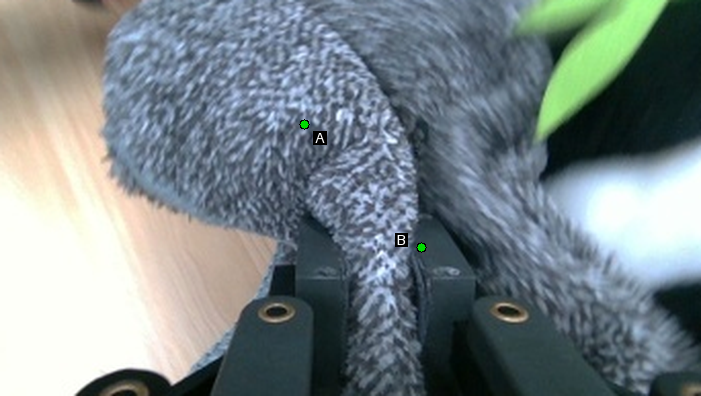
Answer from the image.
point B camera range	8.5 centimeters.
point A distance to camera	9.0 centimeters.
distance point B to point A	3.4 centimeters.
